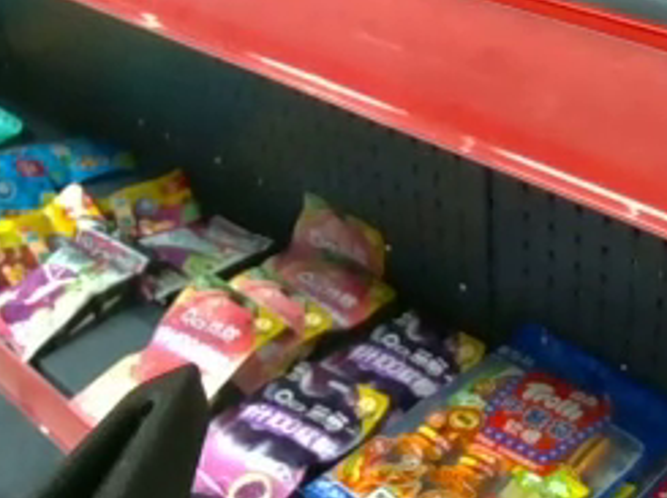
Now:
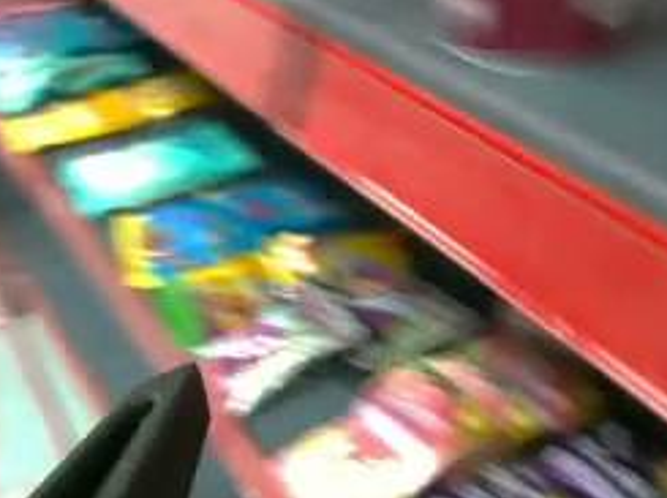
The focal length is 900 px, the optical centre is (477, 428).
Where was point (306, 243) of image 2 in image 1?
[83, 194]
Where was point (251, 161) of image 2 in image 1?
[14, 126]
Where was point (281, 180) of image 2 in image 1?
[49, 140]
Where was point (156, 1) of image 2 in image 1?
out of view
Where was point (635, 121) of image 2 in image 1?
out of view
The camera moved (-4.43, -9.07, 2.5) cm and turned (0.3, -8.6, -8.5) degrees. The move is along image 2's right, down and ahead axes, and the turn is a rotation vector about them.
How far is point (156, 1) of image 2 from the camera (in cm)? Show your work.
Same point in image 1: out of view, so can't triangulate
Depth ≈ 42.3 cm
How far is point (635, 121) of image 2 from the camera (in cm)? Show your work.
Same point in image 1: out of view, so can't triangulate
Depth ≈ 26.1 cm
